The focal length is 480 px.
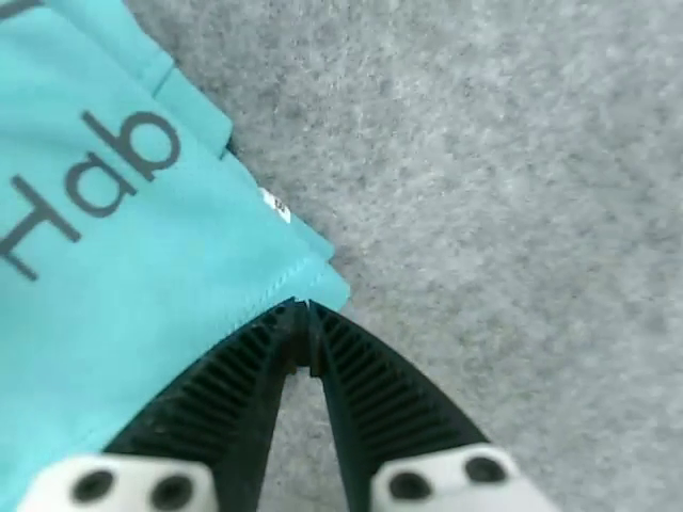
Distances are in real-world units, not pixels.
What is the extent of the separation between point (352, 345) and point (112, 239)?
6.4cm

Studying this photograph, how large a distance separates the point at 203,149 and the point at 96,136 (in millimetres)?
24

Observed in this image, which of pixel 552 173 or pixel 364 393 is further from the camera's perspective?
pixel 552 173

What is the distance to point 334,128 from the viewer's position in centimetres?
13.2

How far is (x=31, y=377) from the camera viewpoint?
127mm

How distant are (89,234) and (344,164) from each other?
68 mm

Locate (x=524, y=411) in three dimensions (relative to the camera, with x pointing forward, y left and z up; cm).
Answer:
(17.1, -6.6, -5.7)

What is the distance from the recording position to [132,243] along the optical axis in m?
0.122

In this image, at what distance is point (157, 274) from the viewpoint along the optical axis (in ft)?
0.413

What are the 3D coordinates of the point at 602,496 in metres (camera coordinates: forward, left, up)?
(0.189, -0.104, -0.097)

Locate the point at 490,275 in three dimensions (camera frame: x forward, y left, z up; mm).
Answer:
(152, -49, -8)

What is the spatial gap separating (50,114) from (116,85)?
0.016m

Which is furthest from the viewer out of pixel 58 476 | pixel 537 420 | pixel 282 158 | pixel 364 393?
pixel 537 420

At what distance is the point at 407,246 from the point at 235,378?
68 millimetres

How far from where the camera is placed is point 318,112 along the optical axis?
0.130 m

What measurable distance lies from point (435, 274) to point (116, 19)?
10.7 centimetres

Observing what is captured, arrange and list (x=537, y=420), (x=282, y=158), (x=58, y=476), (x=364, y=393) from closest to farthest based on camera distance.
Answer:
(x=58, y=476) < (x=364, y=393) < (x=282, y=158) < (x=537, y=420)

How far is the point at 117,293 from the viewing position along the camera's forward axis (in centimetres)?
12.5

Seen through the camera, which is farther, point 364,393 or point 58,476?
point 364,393

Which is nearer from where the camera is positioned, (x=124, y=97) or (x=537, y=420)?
(x=124, y=97)

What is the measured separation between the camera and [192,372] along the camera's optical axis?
10.0 cm

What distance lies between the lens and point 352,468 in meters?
0.085

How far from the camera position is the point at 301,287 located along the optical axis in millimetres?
135
